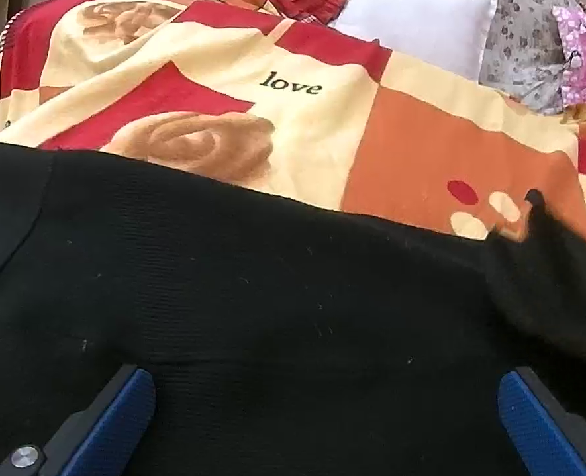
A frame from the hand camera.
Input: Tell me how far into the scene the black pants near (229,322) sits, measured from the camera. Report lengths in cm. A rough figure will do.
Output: 13 centimetres
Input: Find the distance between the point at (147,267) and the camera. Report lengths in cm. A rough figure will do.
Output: 14 centimetres
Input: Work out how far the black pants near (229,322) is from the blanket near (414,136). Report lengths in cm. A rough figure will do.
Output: 26 centimetres
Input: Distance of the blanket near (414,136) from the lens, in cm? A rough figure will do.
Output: 33 centimetres
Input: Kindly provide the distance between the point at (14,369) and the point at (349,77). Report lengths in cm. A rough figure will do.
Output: 34 centimetres
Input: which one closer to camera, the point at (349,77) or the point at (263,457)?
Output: The point at (263,457)
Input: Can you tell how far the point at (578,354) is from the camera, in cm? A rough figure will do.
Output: 12 centimetres
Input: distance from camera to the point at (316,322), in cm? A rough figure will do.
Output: 13 centimetres
